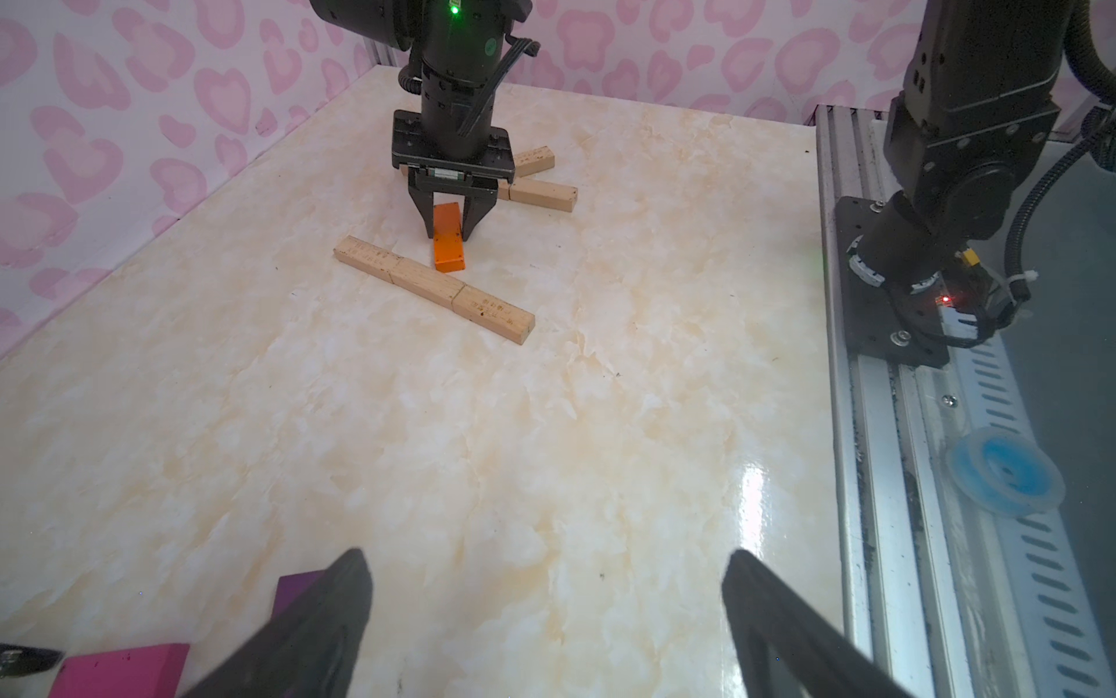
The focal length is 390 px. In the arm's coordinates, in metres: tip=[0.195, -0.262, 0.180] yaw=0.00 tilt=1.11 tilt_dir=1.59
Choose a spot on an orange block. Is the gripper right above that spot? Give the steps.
Orange block: pixel (447, 212)
Spot straight below the gripper: (556, 621)
Error right in the picture ≈ -0.112 m
Error up in the picture ≈ 0.354 m
Picture right, in the arm's axes = (cos(yaw), sin(yaw)) = (cos(0.00), sin(0.00)) = (1.000, 0.000)
Picture up, in the arm's axes = (-sin(yaw), cos(yaw)) = (0.000, 1.000)
Move = error right * picture right + error up * picture up = -0.112 * (1.000, 0.000) + 0.354 * (0.000, 1.000) = (-0.112, 0.354) m
Target = tip + move = (0.195, -0.262) + (-0.112, 0.354) = (0.083, 0.092) m
Distance to move = sqrt((-0.112)^2 + 0.354^2) = 0.371 m
Lined up (within 0.02 m)? 0.371 >= 0.02, so no
